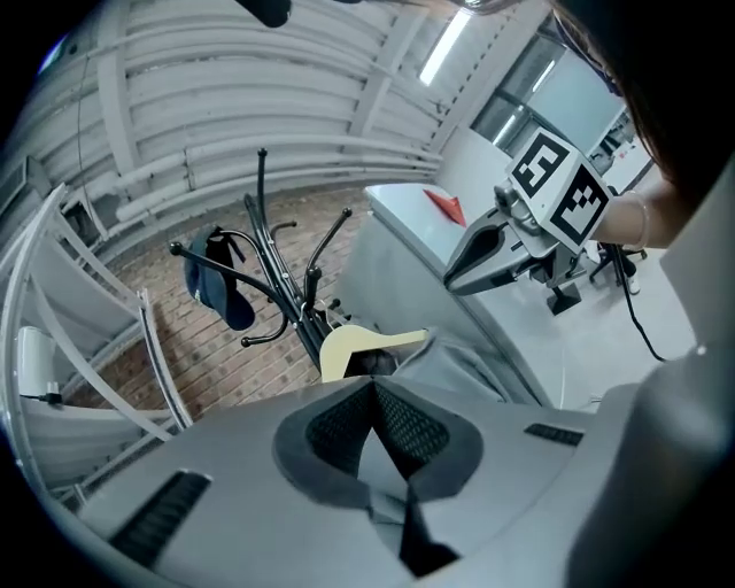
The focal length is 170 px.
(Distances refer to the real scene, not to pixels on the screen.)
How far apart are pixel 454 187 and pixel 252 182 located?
301.1 centimetres

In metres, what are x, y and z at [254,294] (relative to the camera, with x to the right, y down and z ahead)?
(-0.559, 0.010, 0.757)

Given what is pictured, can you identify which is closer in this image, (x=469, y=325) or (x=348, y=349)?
(x=348, y=349)

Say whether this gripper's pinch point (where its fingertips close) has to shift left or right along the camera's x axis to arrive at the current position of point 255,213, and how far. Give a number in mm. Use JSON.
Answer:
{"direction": "left", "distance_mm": 297}

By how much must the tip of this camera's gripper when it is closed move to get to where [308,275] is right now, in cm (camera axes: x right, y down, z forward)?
(-9.8, -8.0, 13.9)

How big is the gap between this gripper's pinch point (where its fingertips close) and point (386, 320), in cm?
50.5

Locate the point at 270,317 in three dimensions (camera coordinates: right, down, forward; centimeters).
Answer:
(-45.9, 11.7, 74.1)

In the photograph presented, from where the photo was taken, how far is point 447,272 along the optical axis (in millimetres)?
212

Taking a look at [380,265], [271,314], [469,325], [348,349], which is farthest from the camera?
[271,314]

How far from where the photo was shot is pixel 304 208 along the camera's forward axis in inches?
46.20

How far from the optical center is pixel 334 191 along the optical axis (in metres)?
1.418

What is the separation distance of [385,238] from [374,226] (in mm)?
44

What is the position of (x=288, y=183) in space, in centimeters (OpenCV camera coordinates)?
(-64.7, -88.6, 119.1)

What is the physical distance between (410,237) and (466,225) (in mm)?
280

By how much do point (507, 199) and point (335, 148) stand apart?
1.637 meters

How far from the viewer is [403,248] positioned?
1.398ft

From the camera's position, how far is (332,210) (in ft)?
4.171

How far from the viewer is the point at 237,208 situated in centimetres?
95.2

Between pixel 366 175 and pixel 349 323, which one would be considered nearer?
pixel 349 323

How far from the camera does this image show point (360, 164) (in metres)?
1.494

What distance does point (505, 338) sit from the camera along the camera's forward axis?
1.075 ft

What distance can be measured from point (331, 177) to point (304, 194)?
364 millimetres

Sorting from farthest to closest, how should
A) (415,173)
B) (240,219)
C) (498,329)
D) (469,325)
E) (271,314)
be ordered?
1. (415,173)
2. (240,219)
3. (271,314)
4. (469,325)
5. (498,329)

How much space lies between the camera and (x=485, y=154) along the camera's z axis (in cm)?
196.1

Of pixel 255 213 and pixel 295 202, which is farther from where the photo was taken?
pixel 295 202

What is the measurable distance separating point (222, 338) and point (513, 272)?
94.1 cm

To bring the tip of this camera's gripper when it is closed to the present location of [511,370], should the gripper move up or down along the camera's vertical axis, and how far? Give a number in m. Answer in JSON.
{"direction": "down", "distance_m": 0.147}
